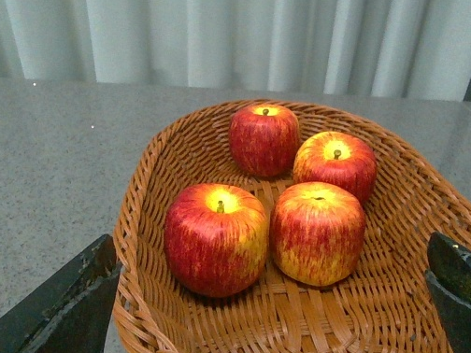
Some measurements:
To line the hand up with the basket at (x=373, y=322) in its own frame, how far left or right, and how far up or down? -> The sideways and vertical offset from the gripper's axis to the basket at (x=373, y=322) is 0.082 m to the right and 0.139 m down.
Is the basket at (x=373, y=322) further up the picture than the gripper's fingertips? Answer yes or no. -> No.
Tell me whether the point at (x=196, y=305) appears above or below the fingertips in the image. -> The point at (x=196, y=305) appears below the fingertips in the image.
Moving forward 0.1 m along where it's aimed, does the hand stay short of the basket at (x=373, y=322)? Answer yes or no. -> no
